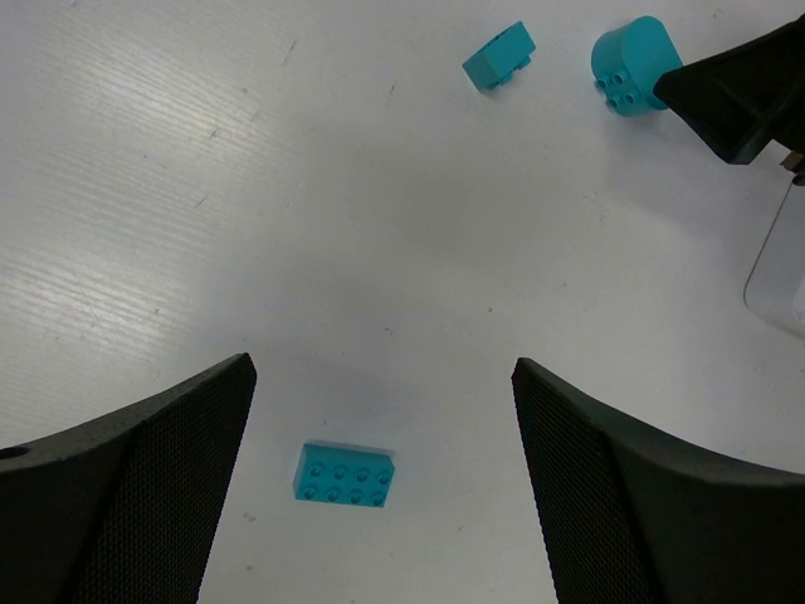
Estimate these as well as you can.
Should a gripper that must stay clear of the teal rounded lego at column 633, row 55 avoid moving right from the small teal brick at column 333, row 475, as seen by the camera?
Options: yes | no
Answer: yes
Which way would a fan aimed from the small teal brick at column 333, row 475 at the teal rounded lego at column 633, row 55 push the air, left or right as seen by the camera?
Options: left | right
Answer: right
